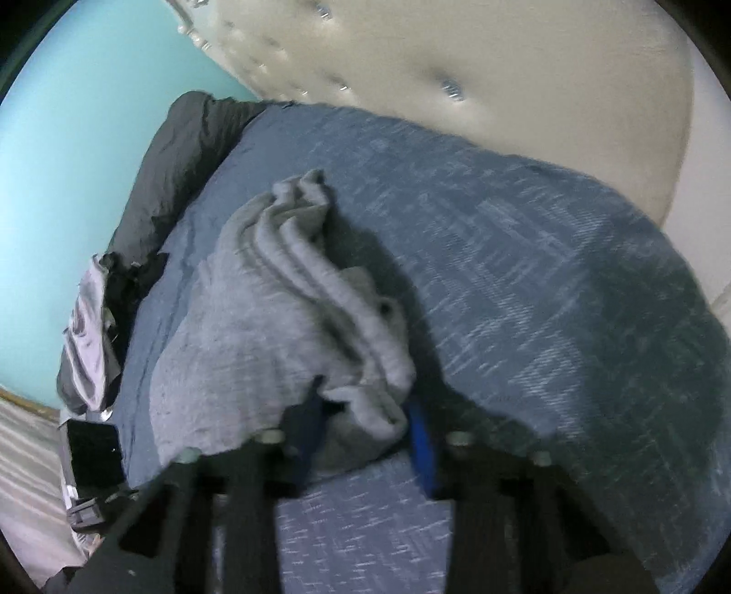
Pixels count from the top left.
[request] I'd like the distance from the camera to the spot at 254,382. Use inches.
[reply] 4.4 in
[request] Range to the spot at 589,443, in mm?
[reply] 62 mm
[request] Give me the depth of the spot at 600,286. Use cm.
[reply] 7.6 cm
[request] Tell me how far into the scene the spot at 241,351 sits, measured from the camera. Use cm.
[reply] 12.3 cm
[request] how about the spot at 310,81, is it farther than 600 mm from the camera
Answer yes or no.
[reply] no
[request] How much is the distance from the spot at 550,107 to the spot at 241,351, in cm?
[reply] 18.0 cm
